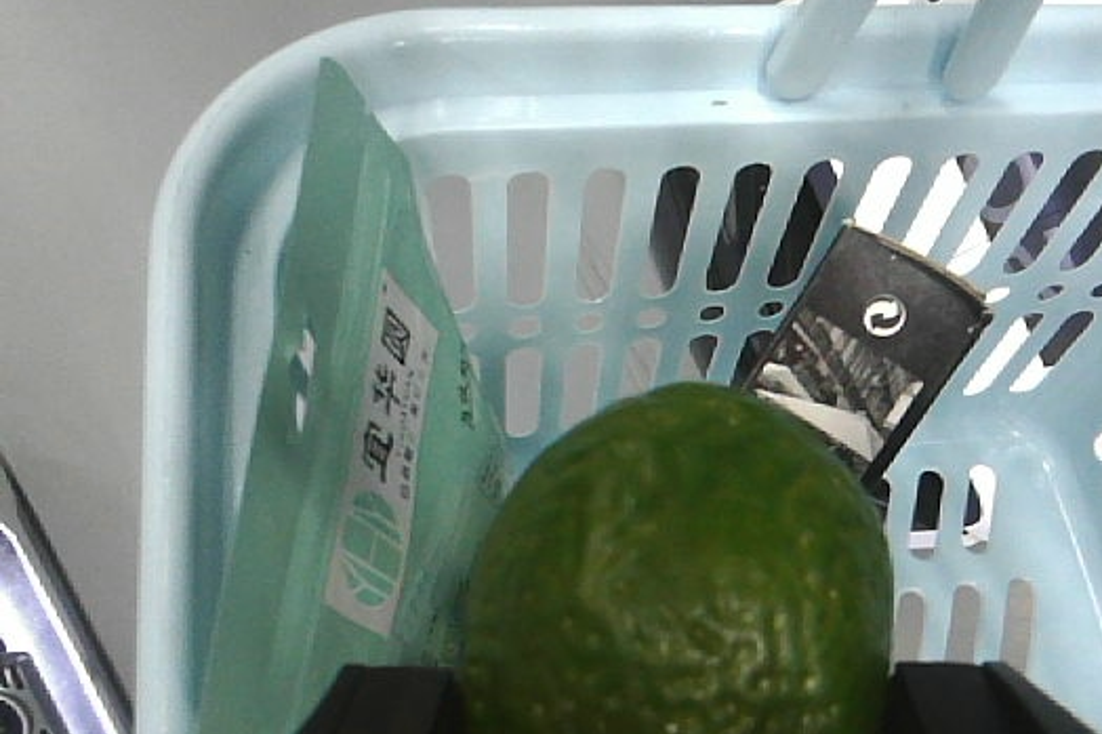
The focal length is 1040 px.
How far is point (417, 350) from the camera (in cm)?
20.2
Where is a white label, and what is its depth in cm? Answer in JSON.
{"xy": [383, 474], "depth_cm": 19.1}
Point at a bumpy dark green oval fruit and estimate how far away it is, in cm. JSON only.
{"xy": [676, 688], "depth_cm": 10.3}
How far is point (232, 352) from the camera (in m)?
0.171
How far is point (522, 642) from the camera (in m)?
0.110
